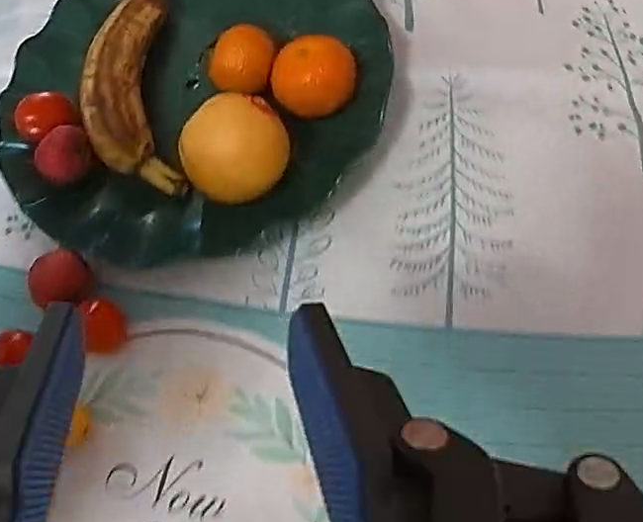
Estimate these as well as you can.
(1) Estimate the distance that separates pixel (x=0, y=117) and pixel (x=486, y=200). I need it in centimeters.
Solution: Measured point to point, pixel (x=0, y=117) and pixel (x=486, y=200) are 28.8 centimeters apart.
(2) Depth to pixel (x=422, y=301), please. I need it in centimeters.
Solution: Pixel (x=422, y=301) sits 29.0 centimeters from the camera.
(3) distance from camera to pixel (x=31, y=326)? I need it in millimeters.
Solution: The distance from the camera to pixel (x=31, y=326) is 299 millimeters.
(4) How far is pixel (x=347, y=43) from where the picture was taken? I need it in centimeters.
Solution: The estimated depth of pixel (x=347, y=43) from the camera is 33.2 centimeters.
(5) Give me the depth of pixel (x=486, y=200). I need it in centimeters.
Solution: The depth of pixel (x=486, y=200) is 30.6 centimeters.
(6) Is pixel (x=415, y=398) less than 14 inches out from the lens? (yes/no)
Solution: yes
